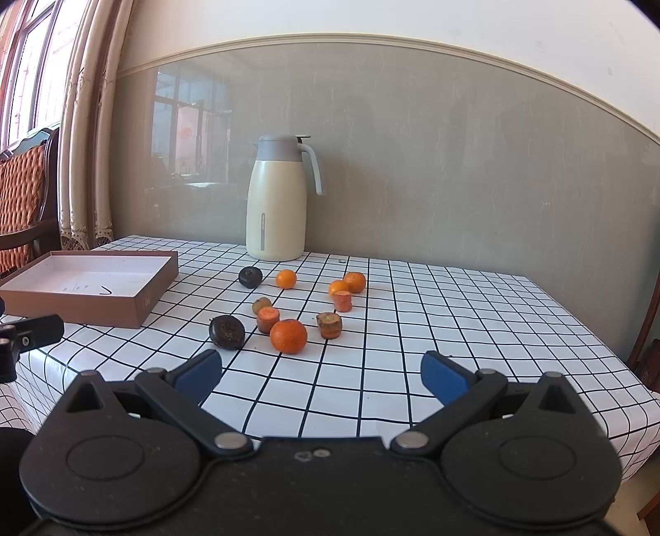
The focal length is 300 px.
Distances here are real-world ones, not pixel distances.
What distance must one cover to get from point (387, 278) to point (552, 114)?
0.648 metres

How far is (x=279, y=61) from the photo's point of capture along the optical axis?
631mm

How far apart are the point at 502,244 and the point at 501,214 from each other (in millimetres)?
78

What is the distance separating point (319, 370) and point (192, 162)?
69.6 centimetres

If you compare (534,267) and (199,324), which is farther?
(534,267)

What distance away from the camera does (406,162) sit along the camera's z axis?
0.670 metres

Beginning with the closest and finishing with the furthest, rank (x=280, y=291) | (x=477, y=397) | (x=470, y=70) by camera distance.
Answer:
(x=477, y=397) → (x=280, y=291) → (x=470, y=70)

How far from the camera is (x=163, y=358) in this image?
0.306m

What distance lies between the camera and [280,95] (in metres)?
0.660

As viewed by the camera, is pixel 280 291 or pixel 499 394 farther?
pixel 280 291

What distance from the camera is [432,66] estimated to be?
0.580 meters

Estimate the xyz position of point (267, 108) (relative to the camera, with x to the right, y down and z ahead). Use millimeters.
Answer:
(-138, -430, 676)

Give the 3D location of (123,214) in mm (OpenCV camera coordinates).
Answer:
(-638, -213, 824)

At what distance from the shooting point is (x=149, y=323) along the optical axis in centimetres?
37.1

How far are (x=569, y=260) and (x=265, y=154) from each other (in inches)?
33.09

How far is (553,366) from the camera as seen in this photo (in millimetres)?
320

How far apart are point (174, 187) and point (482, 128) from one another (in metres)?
0.832

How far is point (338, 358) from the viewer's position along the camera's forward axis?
1.122 feet

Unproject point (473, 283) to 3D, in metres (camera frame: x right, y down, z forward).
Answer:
(0.329, 0.007, 0.615)

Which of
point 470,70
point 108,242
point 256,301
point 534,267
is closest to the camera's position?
point 256,301

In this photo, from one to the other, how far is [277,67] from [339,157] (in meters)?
0.295

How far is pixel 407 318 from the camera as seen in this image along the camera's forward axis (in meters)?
0.446

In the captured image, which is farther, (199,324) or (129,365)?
(199,324)
